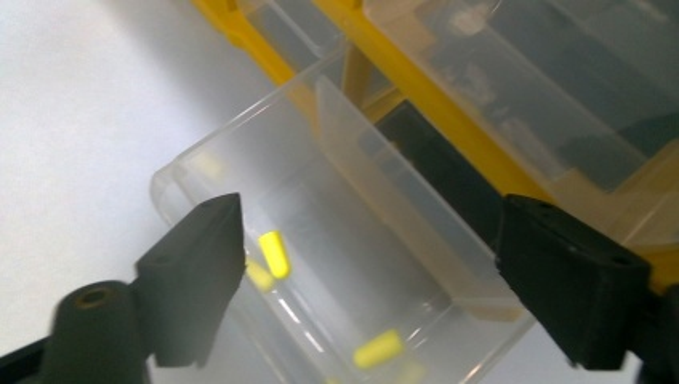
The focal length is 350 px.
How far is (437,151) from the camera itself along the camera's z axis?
9.31 inches

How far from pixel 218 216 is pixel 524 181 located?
0.295 ft

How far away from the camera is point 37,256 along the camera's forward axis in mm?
207

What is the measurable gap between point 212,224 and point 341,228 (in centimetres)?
14.5

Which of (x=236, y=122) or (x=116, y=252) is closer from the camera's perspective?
(x=236, y=122)

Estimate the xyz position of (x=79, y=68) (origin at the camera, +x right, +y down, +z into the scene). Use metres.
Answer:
(-0.188, -0.089, 0.249)

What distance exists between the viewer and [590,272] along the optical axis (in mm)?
62

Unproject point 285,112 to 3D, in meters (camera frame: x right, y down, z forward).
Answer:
(-0.022, -0.032, 0.142)

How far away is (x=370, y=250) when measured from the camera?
0.218 meters

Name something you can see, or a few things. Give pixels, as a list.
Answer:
- pulled-out clear drawer [337, 264]

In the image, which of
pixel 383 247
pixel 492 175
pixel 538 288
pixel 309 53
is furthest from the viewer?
pixel 383 247

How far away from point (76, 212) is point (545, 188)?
25.4 centimetres

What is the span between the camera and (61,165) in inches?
8.89

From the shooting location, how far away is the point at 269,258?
17.9cm

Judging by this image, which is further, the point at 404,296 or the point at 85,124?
the point at 85,124

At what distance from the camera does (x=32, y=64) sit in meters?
0.248

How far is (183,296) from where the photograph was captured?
0.215 feet

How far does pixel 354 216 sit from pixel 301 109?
0.095 m
